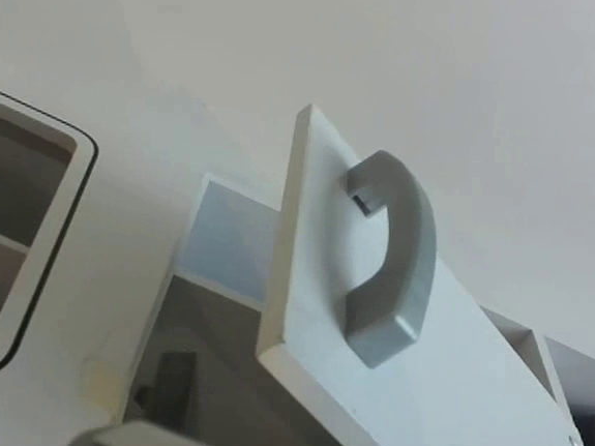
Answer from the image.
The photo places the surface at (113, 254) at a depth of 35.7 centimetres.
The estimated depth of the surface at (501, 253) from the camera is 56.0 centimetres.
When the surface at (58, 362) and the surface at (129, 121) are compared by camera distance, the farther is the surface at (129, 121).
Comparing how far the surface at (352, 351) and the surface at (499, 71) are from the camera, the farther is the surface at (499, 71).
